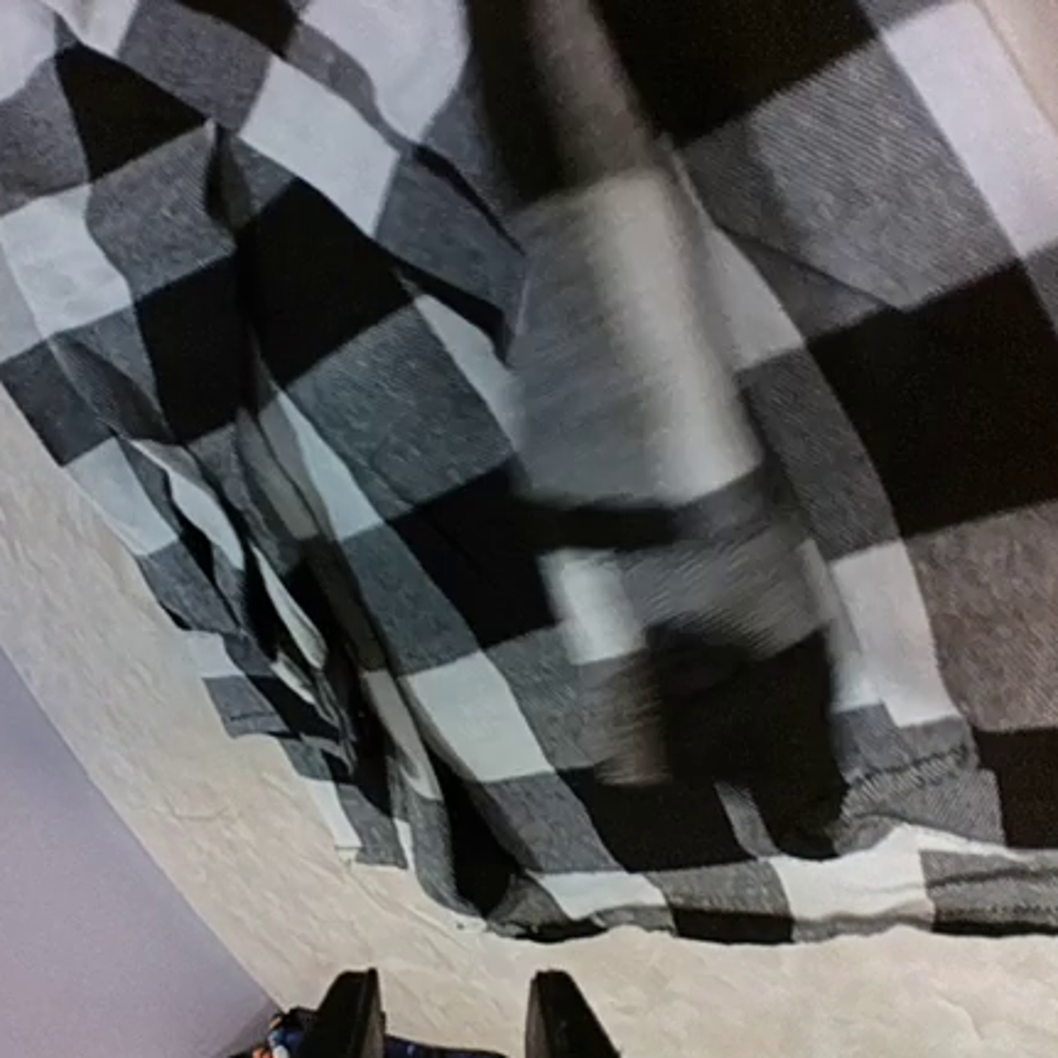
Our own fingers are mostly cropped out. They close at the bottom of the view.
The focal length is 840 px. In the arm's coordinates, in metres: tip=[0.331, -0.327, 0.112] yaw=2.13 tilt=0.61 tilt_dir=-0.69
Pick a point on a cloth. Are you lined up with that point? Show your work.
Cloth: pixel (732, 590)
Going straight down, the gripper lands at: (721, 612)
Offset right in the image: about 0.001 m
Offset up in the image: about 0.006 m
Image right, in the arm's axes = (cos(yaw), sin(yaw)) = (cos(2.13), sin(2.13)) = (-0.531, 0.848)
Image up, in the arm's axes = (-sin(yaw), cos(yaw)) = (-0.848, -0.531)
Move = offset right * image right + offset up * image up = 0.001 * (-0.531, 0.848) + 0.006 * (-0.848, -0.531) = (-0.006, -0.002) m
Goal = tip + move = (0.331, -0.327) + (-0.006, -0.002) = (0.325, -0.329) m
Distance to move = sqrt((-0.006)^2 + (-0.002)^2) = 0.006 m
Lined up (within 0.02 m)? 0.006 < 0.02, so yes
